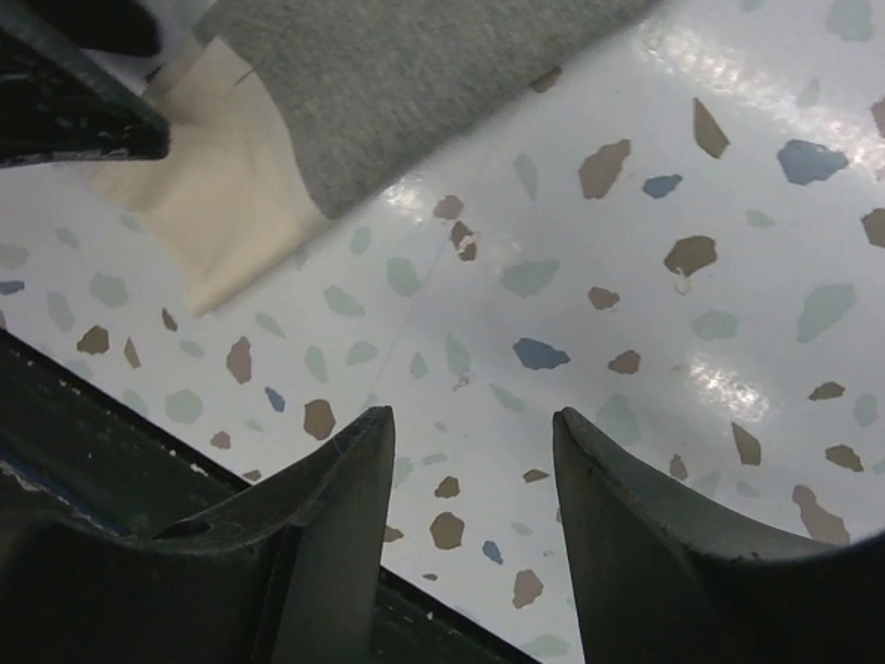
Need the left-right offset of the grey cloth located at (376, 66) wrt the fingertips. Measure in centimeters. left 3.0
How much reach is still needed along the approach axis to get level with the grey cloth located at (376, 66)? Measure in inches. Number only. 4.0
